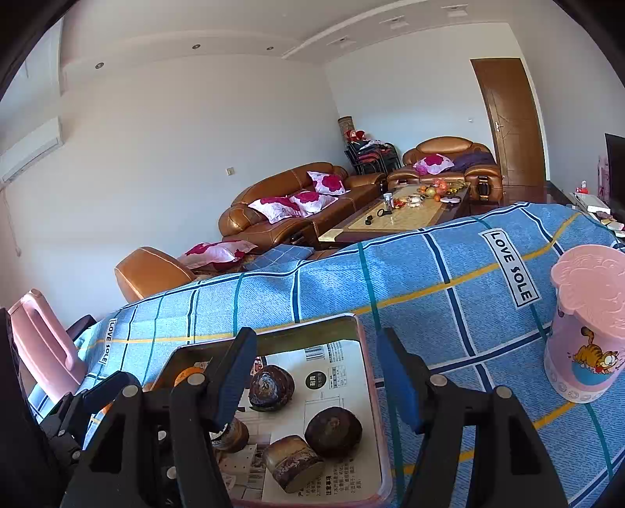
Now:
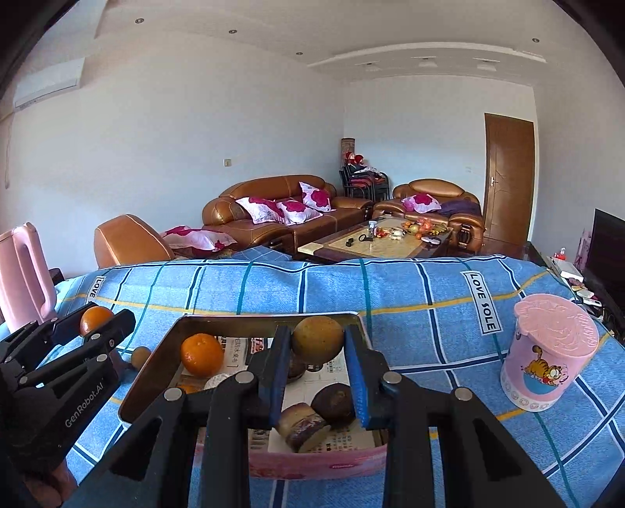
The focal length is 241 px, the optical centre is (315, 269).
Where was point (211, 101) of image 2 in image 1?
[197, 118]
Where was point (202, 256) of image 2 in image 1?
[222, 269]
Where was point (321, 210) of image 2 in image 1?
[336, 193]
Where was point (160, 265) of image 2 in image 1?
[161, 296]
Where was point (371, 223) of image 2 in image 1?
[386, 196]
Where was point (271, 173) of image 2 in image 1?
[277, 170]
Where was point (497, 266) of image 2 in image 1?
[522, 216]
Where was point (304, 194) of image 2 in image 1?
[315, 183]
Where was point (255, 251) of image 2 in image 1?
[276, 251]
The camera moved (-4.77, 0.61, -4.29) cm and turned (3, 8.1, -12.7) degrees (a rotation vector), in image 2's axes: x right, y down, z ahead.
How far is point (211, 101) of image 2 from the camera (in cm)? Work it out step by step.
In image 1: (197, 118)
Lens distortion: too large to triangulate
Depth by eye ≈ 200.3 cm
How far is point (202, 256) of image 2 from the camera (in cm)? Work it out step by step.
In image 1: (222, 269)
Lens distortion: too large to triangulate
Depth by eye ≈ 130.1 cm
